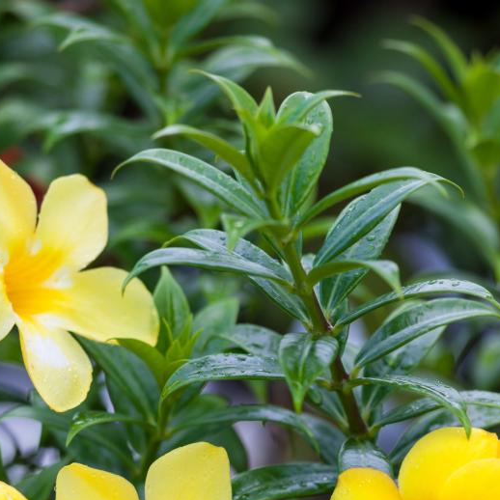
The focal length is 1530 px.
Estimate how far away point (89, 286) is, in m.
0.440
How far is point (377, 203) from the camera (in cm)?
40.9
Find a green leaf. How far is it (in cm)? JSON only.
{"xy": [212, 263], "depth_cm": 39.5}
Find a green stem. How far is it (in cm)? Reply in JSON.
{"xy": [319, 325], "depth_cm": 41.0}
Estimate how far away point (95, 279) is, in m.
0.440
